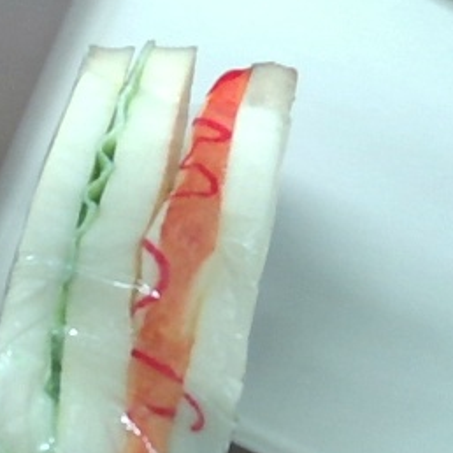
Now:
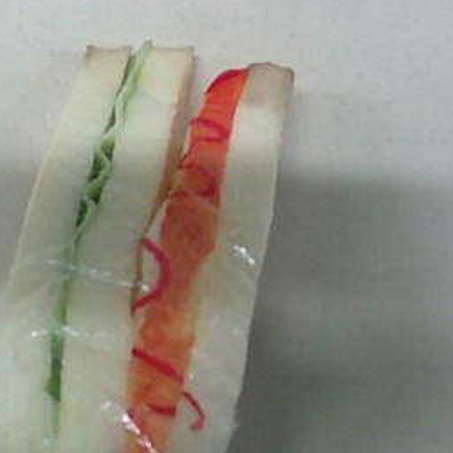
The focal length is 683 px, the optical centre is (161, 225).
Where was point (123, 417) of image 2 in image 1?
moved
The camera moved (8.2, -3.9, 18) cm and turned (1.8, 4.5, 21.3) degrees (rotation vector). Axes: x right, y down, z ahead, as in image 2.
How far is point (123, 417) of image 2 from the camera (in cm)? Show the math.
Match in image 1: it moved, so can't triangulate
Depth by eye ≈ 10.8 cm
